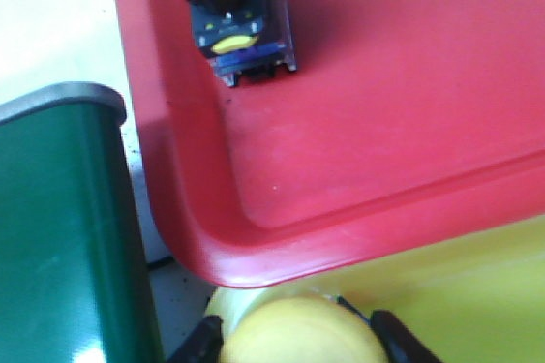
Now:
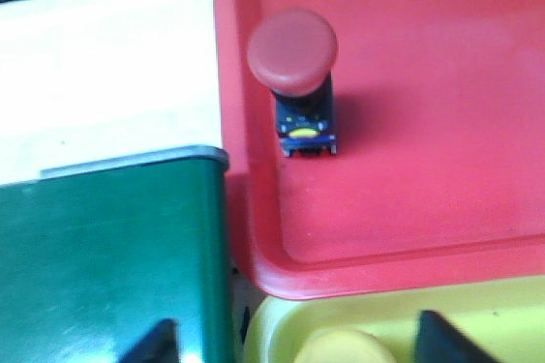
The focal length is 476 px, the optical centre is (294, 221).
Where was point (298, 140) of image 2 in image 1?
[235, 58]
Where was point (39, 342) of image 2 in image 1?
out of view
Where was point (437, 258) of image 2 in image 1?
[454, 194]
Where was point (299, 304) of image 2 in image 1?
[264, 291]
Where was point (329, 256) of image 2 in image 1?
[306, 213]
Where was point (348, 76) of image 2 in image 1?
out of view
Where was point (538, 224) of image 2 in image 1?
out of view
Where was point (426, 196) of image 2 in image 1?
[429, 108]
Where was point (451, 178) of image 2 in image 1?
[462, 75]
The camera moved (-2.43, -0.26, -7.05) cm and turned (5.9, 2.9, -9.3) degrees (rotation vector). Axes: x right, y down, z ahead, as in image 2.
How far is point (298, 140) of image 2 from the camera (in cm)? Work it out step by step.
In image 1: (235, 58)
Lens distortion: small
Corrected for the turn = (235, 58) rotated by (-5.9, -2.9, 9.3) degrees = (235, 101)
Parallax in x = 235 - 298 = -63 px
Pixels from centre = 235 - 294 = -59 px
Depth = (focal length * move right - pixels from centre * move ahead) / parallax = (476 * (-2.43) - (-59) * (-7.05)) / (-63) = (-1156.68 - 415.95) / (-63) = -1572.63 / (-63) = 25.0 cm
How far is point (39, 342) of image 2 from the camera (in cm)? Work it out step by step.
In image 1: out of view, so can't triangulate
Depth ≈ 18.8 cm
